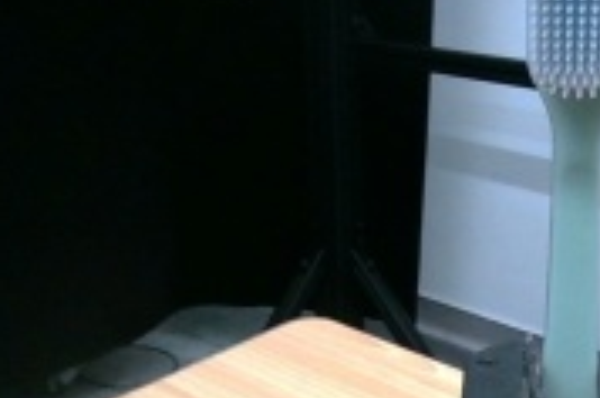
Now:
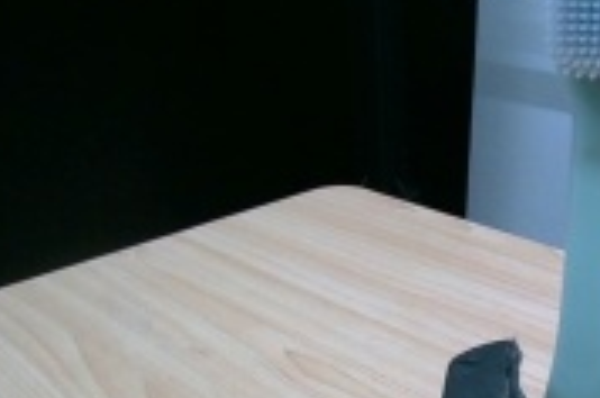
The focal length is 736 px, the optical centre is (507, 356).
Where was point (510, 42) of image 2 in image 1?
[464, 118]
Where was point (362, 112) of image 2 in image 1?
[319, 189]
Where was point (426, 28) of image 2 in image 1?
[381, 107]
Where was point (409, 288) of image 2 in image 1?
out of view
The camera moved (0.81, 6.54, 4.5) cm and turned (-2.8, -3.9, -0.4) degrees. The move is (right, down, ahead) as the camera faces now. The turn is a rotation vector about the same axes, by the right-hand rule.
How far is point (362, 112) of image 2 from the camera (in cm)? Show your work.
Match in image 1: (319, 189)
Lens distortion: small
With the camera's turn undone = (319, 189) rotated by (2.8, 3.9, 0.4) degrees = (371, 152)
Disparity in y = 152 − 112 = 40 px
Pixels from centre = 152 − 356 = -204 px
Depth = (focal length × move down − pixels from centre × move ahead) ÷ disparity = (736 × 6.54 − (-204) × 4.5) ÷ 40 = (4813.44 − (-918)) ÷ 40 = 5731.44 ÷ 40 = 143.3 cm
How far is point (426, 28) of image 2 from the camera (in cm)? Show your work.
Match in image 1: (381, 107)
Lens distortion: small
With the camera's turn undone = (381, 107) rotated by (2.8, 3.9, 0.4) degrees = (432, 68)
Disparity in y = 68 − 28 = 40 px
Pixels from centre = 68 − 356 = -288 px
Depth = (focal length × move down − pixels from centre × move ahead) ÷ disparity = (736 × 6.54 − (-288) × 4.5) ÷ 40 = (4813.44 − (-1296)) ÷ 40 = 6109.44 ÷ 40 = 152.7 cm
